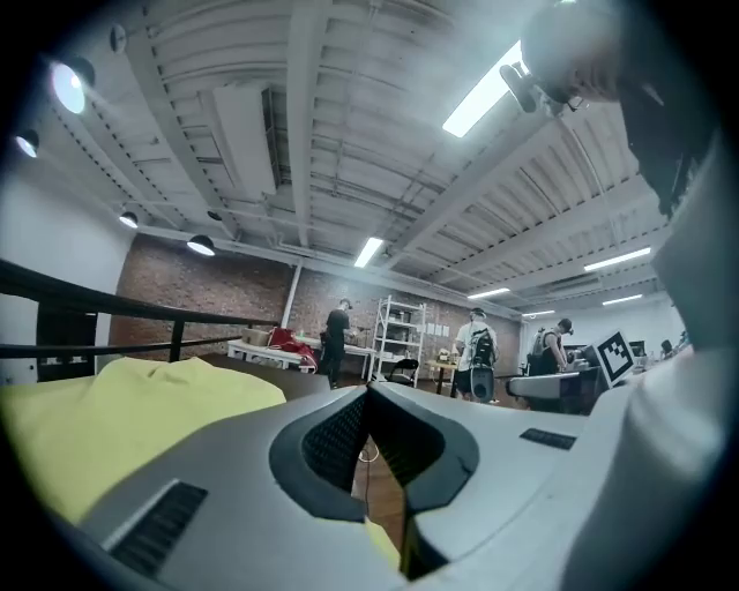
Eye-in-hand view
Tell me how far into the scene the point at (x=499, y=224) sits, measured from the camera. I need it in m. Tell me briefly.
Estimated at 2.30 m.
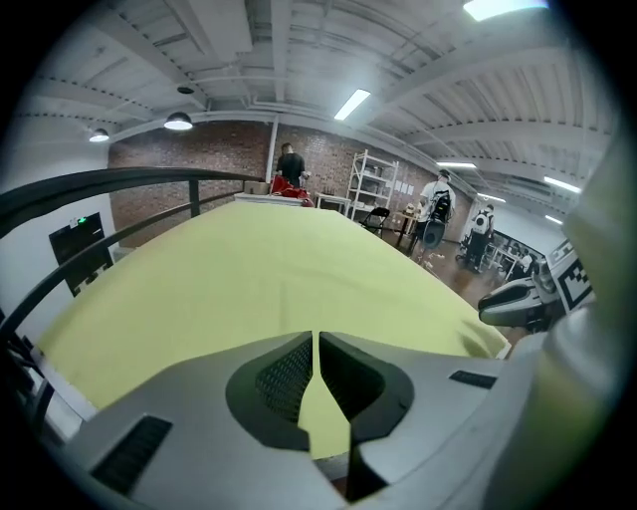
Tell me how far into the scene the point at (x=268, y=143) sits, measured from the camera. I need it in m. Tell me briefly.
Estimated at 3.22 m.
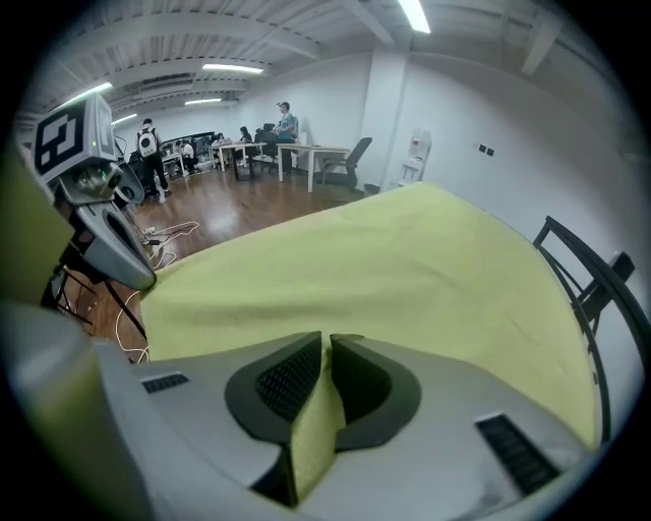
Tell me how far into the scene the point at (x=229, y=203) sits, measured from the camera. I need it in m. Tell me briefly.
Estimated at 2.11 m.
